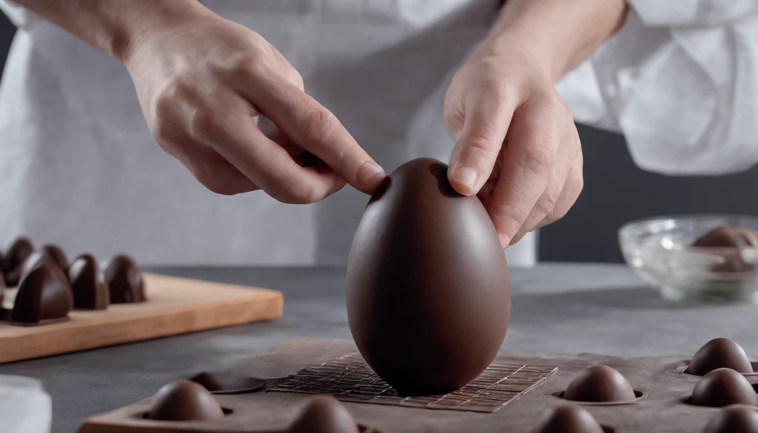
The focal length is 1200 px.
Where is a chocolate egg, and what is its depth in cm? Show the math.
Position in the image: (427, 283)
Opposite edges: (418, 160), (433, 392)
Size in the image = sqrt((433 - 418)^2 + (392 - 160)^2) = 232 px
Real size: about 15.3 cm
Distance = focal length * real size / size in the image = 1200 * 15.3 / 232 = 79.1 cm
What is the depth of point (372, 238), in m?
0.799
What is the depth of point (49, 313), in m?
0.984
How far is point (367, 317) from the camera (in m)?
0.795
